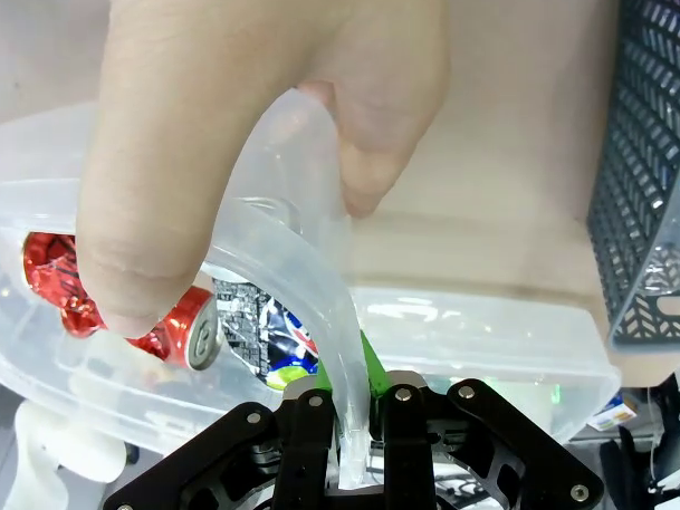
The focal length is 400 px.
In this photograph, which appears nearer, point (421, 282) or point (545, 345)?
point (545, 345)

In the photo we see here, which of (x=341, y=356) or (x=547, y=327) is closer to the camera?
(x=341, y=356)

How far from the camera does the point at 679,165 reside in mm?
155

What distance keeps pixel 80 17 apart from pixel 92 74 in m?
0.059

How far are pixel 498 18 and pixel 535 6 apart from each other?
0.029 metres

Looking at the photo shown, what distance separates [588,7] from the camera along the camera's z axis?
20.2 cm

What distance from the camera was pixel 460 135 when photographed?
0.296 meters

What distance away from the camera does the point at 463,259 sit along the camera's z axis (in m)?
0.382

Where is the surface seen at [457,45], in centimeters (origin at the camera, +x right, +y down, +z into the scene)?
(8.2, -14.6, 24.8)

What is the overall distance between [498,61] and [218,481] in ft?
0.949

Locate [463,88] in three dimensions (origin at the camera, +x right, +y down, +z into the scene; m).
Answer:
(0.090, -0.121, 0.269)

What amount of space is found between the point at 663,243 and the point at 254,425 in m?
0.402

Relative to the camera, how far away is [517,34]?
23.1 cm

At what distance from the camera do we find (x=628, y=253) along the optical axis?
226mm

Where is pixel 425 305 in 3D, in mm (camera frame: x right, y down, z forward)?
(90, 53, 416)

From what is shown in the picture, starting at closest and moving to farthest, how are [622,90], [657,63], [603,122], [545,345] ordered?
[657,63] → [622,90] → [603,122] → [545,345]

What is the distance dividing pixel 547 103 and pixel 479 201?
10.5cm

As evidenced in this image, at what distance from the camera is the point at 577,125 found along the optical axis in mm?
266

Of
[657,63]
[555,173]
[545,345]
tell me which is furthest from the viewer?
[545,345]

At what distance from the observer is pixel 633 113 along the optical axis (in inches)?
8.18

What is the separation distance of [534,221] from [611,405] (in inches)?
60.85

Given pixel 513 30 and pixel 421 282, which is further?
pixel 421 282

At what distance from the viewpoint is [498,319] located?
390 mm
